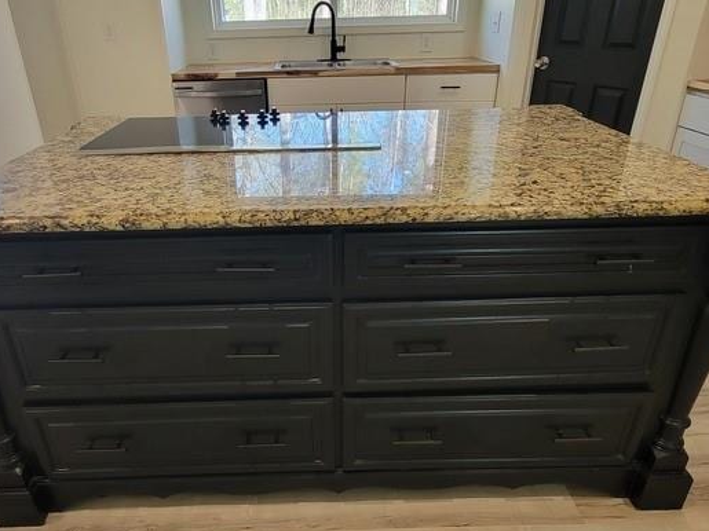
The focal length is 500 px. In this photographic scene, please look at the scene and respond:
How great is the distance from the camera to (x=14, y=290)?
3.62 ft

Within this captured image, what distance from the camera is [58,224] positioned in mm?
974

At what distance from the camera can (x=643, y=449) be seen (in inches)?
58.1

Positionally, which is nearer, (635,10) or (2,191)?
(2,191)

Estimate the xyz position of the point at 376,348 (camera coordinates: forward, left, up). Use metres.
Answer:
(1.25, -0.05, -0.21)

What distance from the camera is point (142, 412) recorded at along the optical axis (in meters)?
1.29

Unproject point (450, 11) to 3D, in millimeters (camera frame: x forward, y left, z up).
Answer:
(3912, -746, 1985)

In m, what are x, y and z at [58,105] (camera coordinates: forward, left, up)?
(3.36, 2.08, 1.13)

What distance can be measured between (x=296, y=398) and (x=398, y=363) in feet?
0.93

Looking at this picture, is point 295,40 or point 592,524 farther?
point 295,40

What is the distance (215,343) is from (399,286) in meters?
0.47

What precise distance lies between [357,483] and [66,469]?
829 millimetres

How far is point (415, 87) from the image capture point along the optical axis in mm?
3462

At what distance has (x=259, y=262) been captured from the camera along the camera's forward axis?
3.67ft

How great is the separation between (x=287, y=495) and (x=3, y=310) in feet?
3.14

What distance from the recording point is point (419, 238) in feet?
3.67

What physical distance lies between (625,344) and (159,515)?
138cm

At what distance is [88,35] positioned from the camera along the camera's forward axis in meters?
3.20

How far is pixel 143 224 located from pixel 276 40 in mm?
3344

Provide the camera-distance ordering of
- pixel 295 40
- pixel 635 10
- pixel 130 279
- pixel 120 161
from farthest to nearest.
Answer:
pixel 295 40 > pixel 635 10 > pixel 120 161 > pixel 130 279

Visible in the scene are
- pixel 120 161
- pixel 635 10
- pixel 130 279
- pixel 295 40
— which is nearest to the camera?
pixel 130 279

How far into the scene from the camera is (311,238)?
1.11 metres

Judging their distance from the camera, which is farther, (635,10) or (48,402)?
(635,10)
